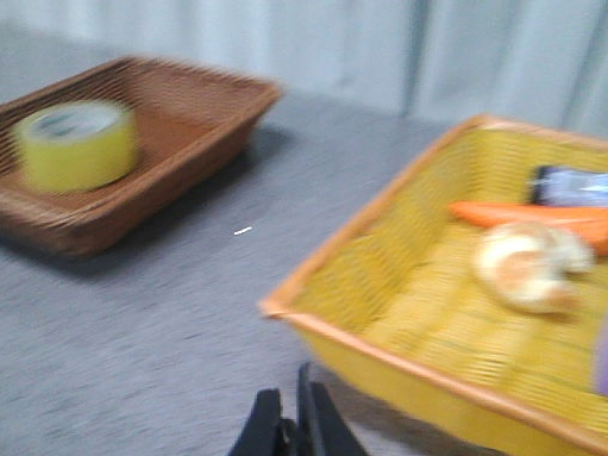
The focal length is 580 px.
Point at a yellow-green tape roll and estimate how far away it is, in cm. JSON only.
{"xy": [76, 145], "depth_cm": 55.9}
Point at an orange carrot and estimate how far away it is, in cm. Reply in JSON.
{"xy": [597, 225], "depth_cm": 48.8}
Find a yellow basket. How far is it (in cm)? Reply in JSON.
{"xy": [388, 304], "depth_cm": 45.3}
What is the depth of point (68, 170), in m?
0.571
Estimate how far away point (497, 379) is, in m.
0.388
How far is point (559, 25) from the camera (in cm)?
63.7
